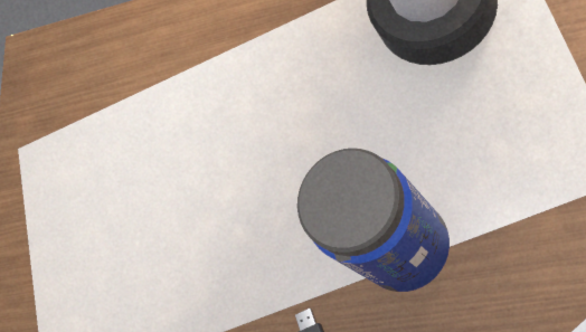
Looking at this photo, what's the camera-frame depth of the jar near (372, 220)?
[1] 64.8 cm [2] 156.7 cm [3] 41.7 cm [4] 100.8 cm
[3]
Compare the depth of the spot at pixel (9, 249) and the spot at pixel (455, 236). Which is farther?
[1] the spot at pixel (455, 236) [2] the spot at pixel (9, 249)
[2]
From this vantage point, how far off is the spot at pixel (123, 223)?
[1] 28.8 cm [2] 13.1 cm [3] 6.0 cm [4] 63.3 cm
[4]
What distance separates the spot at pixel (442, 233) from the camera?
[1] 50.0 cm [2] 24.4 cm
[1]
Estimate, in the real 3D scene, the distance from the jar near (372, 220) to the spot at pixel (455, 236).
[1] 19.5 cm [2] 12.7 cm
[2]
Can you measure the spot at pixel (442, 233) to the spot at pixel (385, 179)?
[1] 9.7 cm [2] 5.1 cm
[1]
